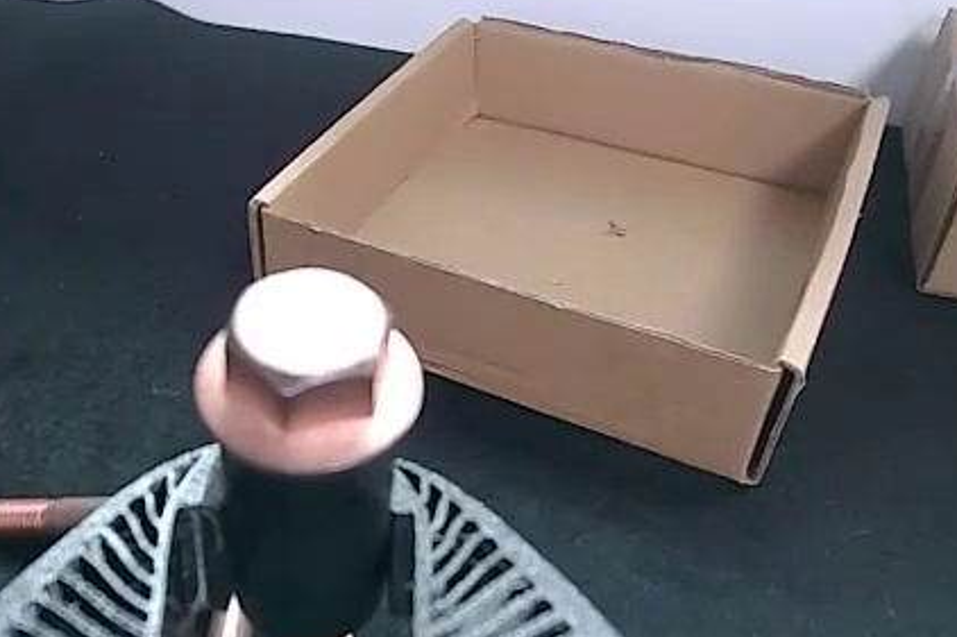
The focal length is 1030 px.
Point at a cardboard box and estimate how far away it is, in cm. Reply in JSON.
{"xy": [563, 341], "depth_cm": 26.4}
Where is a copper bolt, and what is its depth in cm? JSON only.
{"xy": [307, 379], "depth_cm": 10.0}
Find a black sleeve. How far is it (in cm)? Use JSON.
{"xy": [309, 558], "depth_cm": 11.6}
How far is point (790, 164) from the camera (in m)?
0.365
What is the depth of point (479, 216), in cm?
36.7
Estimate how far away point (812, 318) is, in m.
0.257
